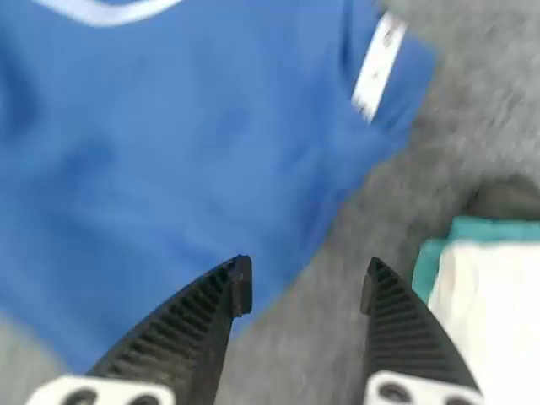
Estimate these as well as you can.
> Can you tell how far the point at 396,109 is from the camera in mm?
About 179 mm.
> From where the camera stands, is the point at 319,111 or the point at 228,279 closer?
The point at 228,279 is nearer the lens.
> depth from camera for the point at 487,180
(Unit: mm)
Maybe 196 mm.
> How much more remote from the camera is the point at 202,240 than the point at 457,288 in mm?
It's 29 mm deeper.
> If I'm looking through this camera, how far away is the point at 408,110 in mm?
I'd say 181 mm.
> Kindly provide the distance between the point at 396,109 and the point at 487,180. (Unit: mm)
Around 63 mm, point to point.
